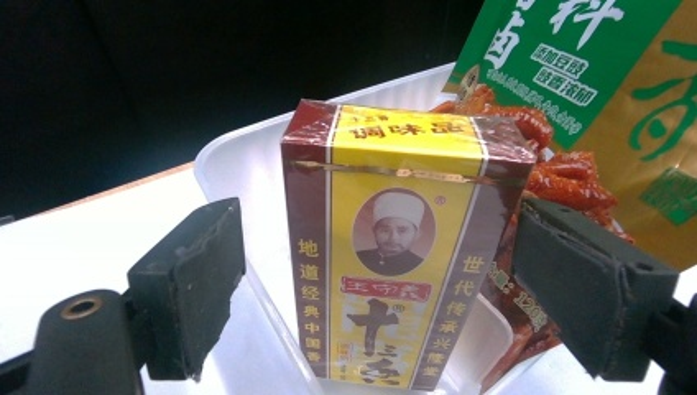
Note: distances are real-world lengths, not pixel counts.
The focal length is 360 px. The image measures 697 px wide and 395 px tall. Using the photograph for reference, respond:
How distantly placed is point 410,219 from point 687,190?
87mm

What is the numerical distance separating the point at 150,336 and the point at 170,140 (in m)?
1.157

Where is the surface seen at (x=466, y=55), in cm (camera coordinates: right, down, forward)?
(7.0, -8.4, 21.0)

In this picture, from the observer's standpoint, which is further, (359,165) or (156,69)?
(156,69)

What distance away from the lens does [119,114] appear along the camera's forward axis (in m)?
0.961

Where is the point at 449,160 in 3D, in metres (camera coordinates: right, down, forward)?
(0.024, -0.009, 0.083)

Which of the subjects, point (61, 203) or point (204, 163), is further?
point (61, 203)

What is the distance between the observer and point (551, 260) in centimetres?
7.9

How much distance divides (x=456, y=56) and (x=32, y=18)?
1.277 meters

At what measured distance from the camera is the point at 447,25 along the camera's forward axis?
132.4 cm

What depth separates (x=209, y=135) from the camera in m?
1.144

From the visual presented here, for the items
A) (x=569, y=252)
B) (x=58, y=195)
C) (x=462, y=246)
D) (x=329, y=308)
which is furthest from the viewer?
(x=58, y=195)

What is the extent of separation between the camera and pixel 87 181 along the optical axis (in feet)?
3.348

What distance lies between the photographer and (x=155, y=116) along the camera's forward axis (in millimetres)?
1016

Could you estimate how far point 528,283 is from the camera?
88 mm

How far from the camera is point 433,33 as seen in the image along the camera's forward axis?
1346 mm

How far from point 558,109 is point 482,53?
0.066 m

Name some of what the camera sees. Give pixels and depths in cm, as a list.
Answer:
- white translucent tub [239,139]: 17.8 cm
